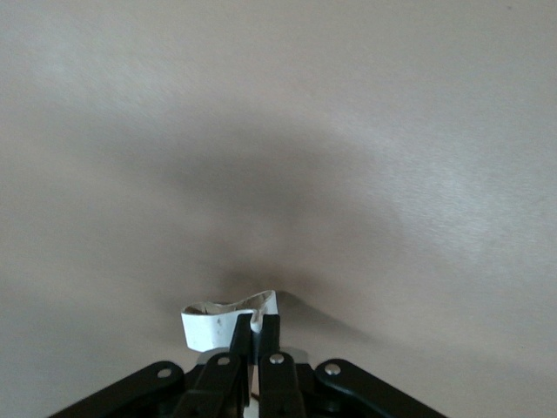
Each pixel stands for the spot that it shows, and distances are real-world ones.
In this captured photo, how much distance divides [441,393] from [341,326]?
0.061 metres

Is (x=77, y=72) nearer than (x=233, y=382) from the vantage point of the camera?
No

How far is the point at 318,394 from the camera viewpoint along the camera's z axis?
0.106 metres

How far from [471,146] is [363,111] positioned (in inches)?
2.10

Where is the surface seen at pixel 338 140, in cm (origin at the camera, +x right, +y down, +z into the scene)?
(2.9, -3.5, 16.8)

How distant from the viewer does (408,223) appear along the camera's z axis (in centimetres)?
16.6

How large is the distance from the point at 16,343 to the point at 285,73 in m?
0.234

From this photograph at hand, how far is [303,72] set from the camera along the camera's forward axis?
0.549 ft

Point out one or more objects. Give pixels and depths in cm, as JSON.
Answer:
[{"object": "white scrap", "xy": [218, 320], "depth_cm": 16.2}]

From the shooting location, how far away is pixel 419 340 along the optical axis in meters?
0.171

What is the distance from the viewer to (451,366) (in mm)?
170

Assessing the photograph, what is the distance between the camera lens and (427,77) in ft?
0.518

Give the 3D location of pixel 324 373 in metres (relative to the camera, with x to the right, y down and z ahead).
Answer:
(0.014, 0.052, 0.107)

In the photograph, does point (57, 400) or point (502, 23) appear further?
point (57, 400)

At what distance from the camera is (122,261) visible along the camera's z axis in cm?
19.5

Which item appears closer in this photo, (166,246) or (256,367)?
(256,367)

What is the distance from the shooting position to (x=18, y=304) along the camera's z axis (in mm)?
209

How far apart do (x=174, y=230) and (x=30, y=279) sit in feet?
0.335
